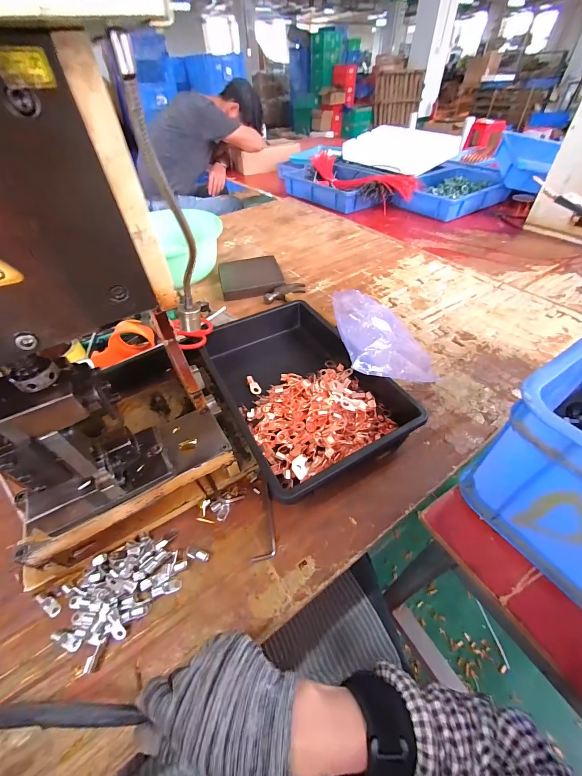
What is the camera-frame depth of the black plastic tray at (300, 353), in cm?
53.3
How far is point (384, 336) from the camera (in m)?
0.528
